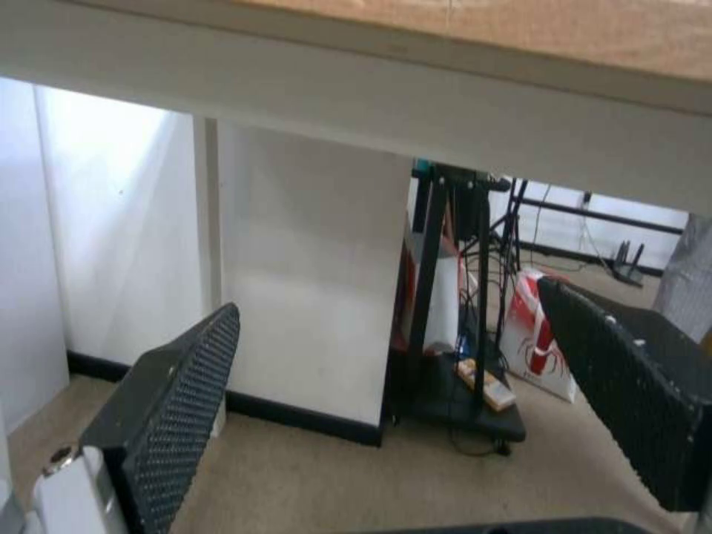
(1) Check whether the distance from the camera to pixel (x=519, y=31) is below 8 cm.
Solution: Nope.
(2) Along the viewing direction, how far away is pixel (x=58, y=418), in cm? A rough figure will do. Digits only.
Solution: 94
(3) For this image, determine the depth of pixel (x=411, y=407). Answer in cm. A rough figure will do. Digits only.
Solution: 107
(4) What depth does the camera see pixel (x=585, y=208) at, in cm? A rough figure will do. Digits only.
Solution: 279
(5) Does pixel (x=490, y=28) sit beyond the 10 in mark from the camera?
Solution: Nope.
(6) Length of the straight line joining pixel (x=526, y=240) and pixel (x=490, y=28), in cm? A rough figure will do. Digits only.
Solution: 310
